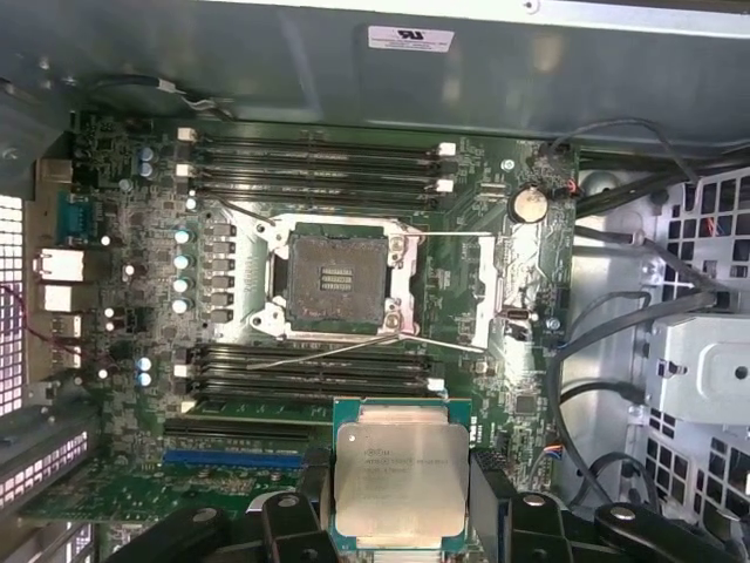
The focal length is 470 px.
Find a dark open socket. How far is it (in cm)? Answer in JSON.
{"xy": [336, 280], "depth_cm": 28.2}
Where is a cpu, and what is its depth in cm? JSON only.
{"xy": [399, 476], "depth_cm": 14.5}
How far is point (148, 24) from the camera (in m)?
0.170
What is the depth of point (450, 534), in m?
0.147
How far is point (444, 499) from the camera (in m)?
0.145
